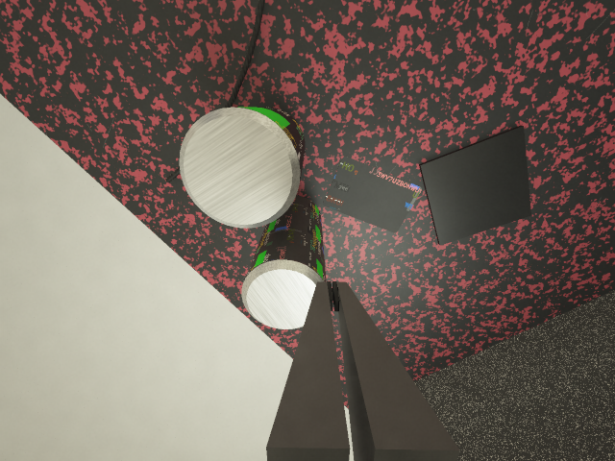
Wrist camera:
closer: the card seen at (x=371, y=195) or the can seen at (x=243, y=164) ... can
straight-line distance the spot at pixel (x=19, y=208) to the can seen at (x=243, y=164) (centimetres) ... 174.0
camera depth of the spot at pixel (x=596, y=67) (centimetres) ... 22.7
3D dist the card seen at (x=371, y=195) to the spot at pixel (x=10, y=119) (centimetres) ... 159.2
estimated depth of the tile seen at (x=479, y=186) (centimetres) ... 26.5
